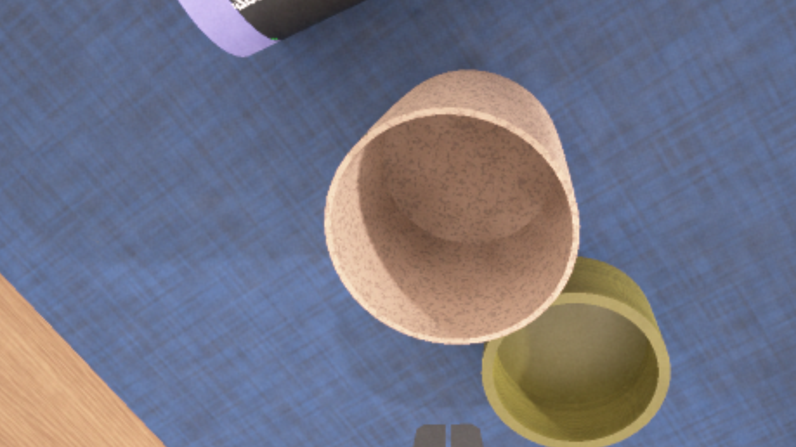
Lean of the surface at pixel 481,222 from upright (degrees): 90
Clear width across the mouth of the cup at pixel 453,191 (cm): 8
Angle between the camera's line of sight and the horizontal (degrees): 65
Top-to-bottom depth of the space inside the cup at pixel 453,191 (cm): 8
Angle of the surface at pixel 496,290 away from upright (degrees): 1
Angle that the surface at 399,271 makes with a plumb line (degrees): 1
